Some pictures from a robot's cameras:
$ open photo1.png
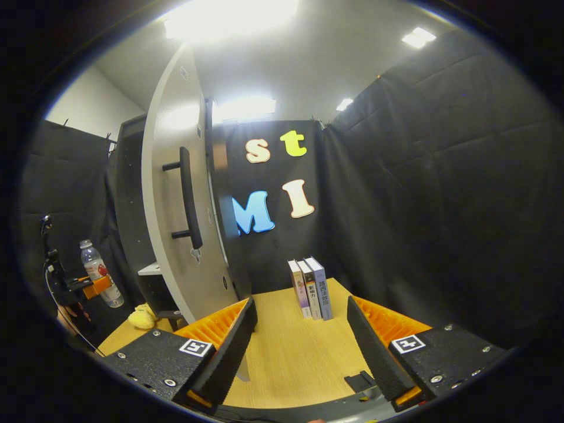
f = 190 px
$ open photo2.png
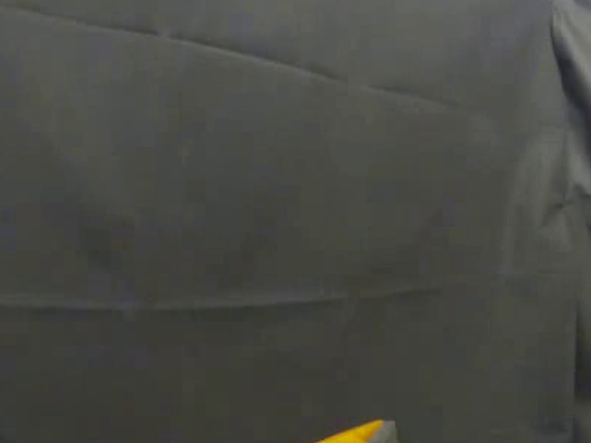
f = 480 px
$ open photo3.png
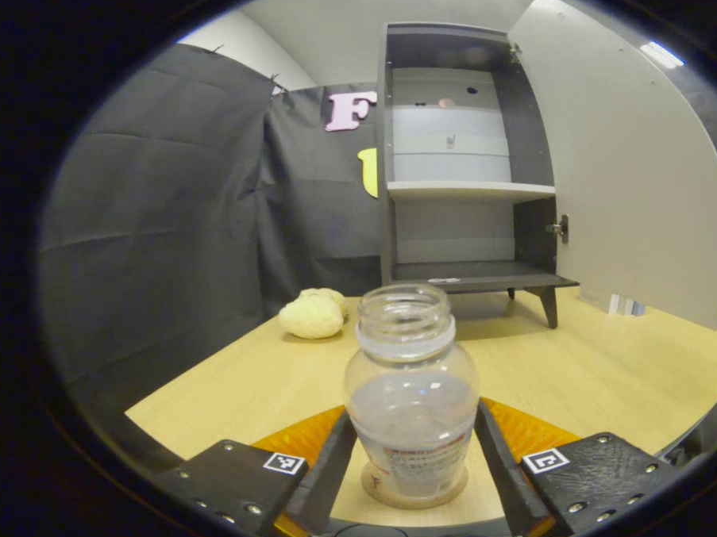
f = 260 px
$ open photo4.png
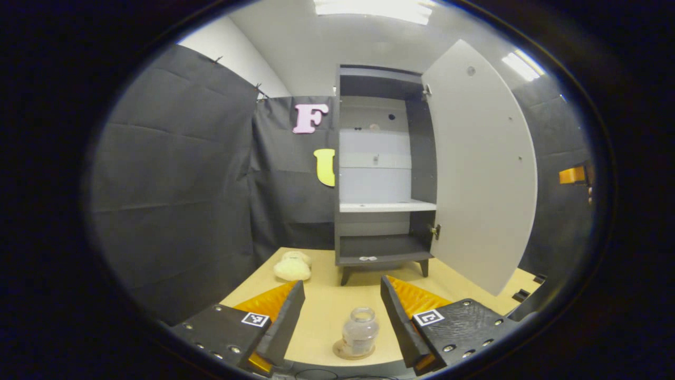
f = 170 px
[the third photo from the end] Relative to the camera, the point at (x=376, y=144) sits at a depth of 85.8 centimeters.
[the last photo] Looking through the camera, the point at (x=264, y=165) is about 68.1 centimeters away.
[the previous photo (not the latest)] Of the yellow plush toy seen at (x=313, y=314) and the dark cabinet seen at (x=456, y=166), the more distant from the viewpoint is the dark cabinet.
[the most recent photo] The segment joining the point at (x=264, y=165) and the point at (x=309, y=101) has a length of 46.9 centimeters.
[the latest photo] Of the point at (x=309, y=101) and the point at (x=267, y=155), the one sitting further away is the point at (x=309, y=101).
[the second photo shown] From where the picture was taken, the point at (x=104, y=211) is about 61.4 centimeters away.
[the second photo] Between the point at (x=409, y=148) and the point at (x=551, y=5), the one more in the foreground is the point at (x=409, y=148).
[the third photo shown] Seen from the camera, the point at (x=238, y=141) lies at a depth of 60.3 centimeters.
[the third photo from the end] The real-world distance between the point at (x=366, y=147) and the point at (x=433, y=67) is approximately 28.9 centimeters.
